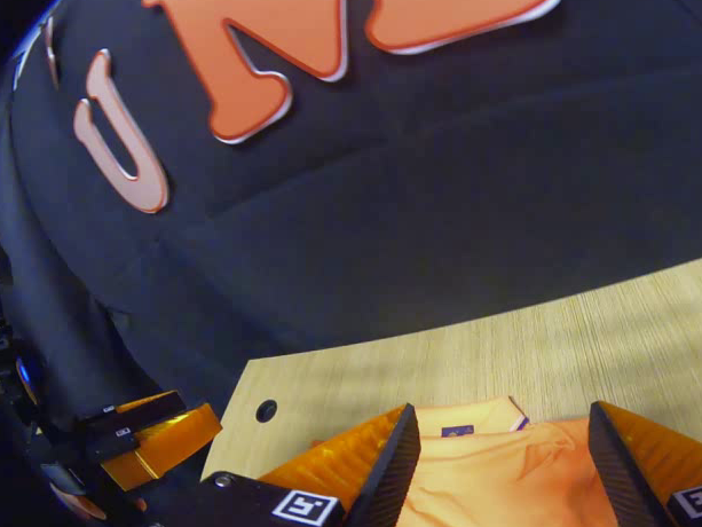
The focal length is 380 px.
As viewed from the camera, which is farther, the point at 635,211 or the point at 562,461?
the point at 635,211

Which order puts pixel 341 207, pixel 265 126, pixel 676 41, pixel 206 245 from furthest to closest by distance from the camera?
pixel 206 245 → pixel 341 207 → pixel 265 126 → pixel 676 41

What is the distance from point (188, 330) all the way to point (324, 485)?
2.339 ft

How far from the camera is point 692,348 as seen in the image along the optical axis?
24.5cm

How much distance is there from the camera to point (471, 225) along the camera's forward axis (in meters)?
0.374

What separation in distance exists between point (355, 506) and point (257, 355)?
2.353 feet

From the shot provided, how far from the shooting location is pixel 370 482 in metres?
0.092

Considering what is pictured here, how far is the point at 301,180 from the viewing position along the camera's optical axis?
0.392 metres

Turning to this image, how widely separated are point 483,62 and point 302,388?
56.5 centimetres

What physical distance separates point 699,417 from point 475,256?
0.316 m

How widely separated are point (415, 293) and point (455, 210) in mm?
158

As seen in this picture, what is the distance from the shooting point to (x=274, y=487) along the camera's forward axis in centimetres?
8.2

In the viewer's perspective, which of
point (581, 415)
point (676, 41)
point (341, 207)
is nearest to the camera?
point (676, 41)

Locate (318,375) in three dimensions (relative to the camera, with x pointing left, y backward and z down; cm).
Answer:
(6.4, -58.6, 20.4)

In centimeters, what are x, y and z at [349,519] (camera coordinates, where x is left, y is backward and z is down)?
(0.9, -7.5, 7.4)

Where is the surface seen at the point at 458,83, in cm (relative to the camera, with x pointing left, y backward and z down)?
(-7.7, -26.6, -17.2)

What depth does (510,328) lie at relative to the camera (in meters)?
0.437

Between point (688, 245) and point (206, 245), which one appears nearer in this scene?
point (688, 245)

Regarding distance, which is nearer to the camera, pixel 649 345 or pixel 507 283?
pixel 649 345

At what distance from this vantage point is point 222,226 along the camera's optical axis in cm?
49.1

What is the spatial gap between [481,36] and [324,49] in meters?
0.134

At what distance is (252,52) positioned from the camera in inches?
11.49

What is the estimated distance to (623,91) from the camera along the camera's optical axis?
0.704 feet
